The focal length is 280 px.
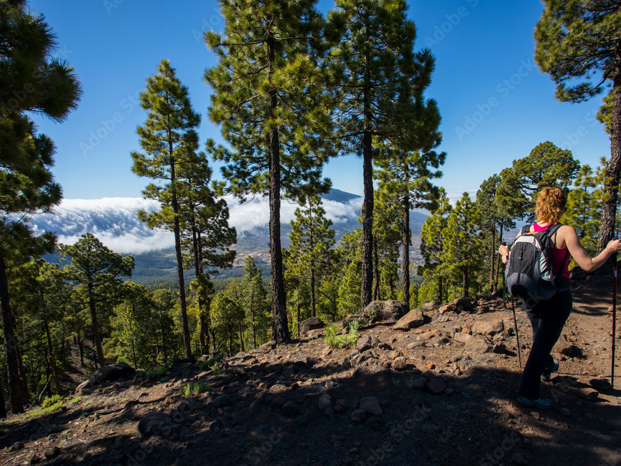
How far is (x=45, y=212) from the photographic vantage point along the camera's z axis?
7.26 meters

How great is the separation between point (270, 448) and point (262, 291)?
104ft

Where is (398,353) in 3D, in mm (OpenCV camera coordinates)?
(1732, 2388, 5513)

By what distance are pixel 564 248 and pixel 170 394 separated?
24.6 ft

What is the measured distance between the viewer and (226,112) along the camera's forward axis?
9.23 meters

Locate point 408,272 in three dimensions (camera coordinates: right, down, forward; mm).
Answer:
(6690, 2723, 19166)

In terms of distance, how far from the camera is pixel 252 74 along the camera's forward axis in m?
9.10

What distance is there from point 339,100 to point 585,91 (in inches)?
371

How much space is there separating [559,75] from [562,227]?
36.8 ft

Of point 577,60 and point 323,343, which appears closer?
point 323,343

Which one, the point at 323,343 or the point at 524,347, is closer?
the point at 524,347

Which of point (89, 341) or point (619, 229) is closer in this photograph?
point (619, 229)

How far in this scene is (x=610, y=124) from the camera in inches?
412

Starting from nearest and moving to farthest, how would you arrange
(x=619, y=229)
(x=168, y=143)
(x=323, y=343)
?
(x=323, y=343)
(x=168, y=143)
(x=619, y=229)

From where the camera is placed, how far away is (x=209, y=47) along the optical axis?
8541 mm

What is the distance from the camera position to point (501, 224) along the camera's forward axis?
30355mm

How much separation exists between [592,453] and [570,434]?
28 centimetres

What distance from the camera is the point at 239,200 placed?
508 inches

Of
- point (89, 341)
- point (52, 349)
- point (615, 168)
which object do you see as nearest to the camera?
point (615, 168)

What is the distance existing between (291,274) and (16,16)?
73.8 feet

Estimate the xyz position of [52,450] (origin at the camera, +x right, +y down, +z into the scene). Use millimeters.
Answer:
(-3925, 3299, 4098)

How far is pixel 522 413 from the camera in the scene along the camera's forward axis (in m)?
3.50

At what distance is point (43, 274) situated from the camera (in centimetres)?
1757
